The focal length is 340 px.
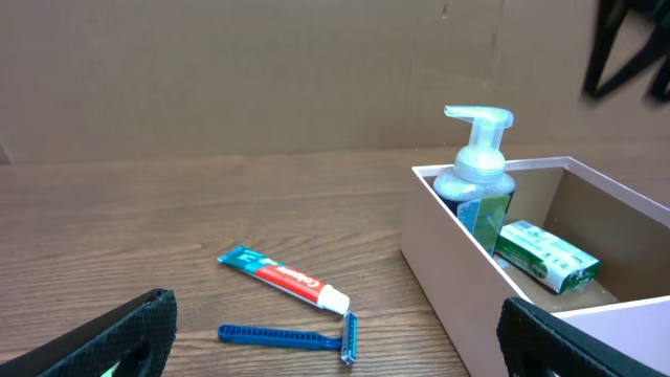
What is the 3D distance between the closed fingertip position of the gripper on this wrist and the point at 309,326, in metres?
0.22

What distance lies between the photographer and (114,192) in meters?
0.48

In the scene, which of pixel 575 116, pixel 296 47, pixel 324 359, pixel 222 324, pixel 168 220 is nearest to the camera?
pixel 324 359

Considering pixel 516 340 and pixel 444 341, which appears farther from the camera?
pixel 444 341

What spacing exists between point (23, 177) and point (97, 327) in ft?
2.04

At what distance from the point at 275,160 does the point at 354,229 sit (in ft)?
0.77

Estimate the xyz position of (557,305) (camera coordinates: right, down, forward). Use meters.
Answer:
(0.209, 0.109, 0.318)

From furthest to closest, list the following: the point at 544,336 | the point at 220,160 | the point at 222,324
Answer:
1. the point at 220,160
2. the point at 222,324
3. the point at 544,336

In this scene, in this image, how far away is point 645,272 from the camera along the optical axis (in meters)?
0.30

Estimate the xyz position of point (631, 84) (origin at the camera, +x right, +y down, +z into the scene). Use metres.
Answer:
(0.569, -0.202, 0.648)

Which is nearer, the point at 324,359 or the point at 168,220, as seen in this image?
the point at 324,359

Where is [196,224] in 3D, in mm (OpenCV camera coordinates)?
(-173, 43, 419)

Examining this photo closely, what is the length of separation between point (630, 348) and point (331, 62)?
49.5 cm

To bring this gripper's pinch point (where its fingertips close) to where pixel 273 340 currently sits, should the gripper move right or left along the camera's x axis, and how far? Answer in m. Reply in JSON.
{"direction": "left", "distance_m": 0.049}

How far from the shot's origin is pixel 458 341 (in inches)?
10.58

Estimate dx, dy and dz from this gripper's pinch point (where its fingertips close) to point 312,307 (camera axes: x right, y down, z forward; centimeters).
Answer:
(-2.1, 7.4, 21.6)

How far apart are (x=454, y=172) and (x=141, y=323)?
286mm

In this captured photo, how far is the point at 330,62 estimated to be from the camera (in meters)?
0.55

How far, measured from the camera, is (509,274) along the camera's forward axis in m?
0.35

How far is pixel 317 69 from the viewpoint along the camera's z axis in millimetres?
552

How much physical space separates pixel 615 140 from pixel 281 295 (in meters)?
0.77

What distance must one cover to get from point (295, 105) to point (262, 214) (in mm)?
221

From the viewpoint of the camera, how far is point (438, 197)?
29.0cm

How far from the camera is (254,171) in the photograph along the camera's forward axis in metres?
0.55

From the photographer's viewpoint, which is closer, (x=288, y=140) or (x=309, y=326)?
(x=309, y=326)

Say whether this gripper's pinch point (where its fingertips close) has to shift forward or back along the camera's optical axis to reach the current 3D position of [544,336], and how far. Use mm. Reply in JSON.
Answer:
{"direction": "back", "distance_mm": 21}

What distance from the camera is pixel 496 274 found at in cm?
21.3
